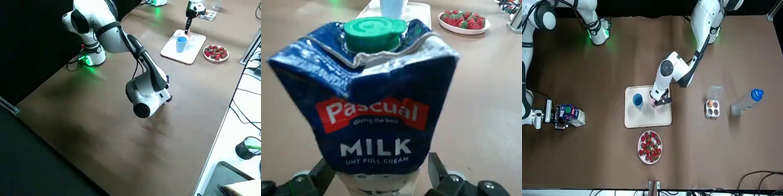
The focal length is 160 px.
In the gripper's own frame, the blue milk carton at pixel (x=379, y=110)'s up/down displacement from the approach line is 0.057 meters up.
